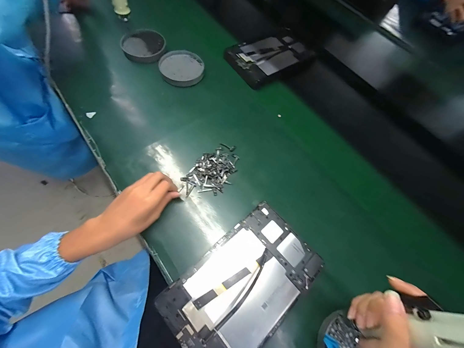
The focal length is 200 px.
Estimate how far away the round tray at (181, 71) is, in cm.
52.2
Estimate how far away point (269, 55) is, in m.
0.561
